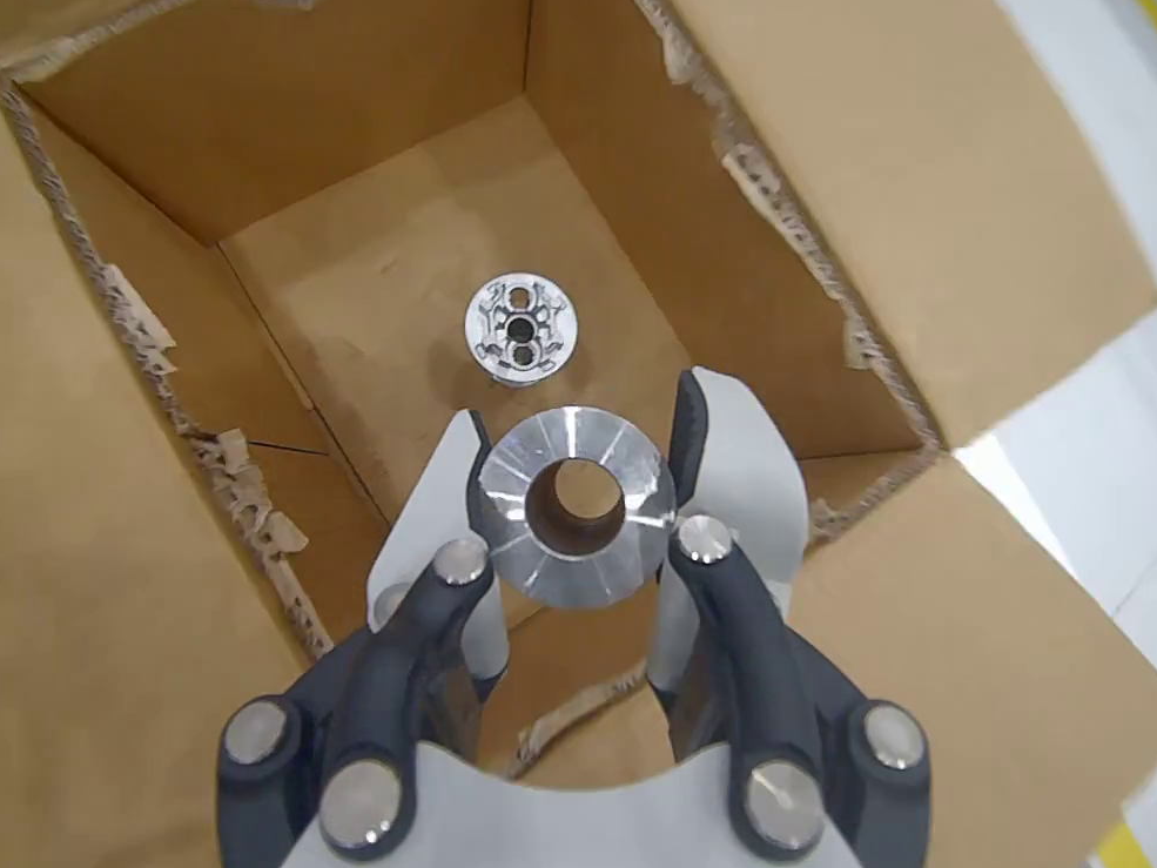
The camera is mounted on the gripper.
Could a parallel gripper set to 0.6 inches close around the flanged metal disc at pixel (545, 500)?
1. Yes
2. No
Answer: 2
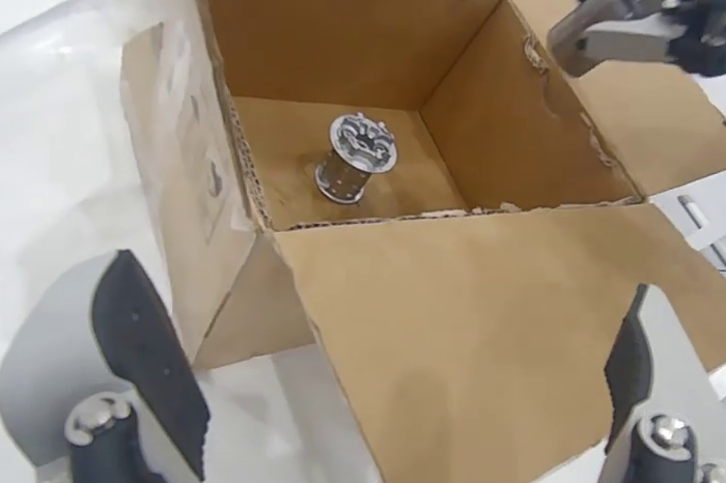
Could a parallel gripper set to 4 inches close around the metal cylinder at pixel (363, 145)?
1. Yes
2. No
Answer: 1
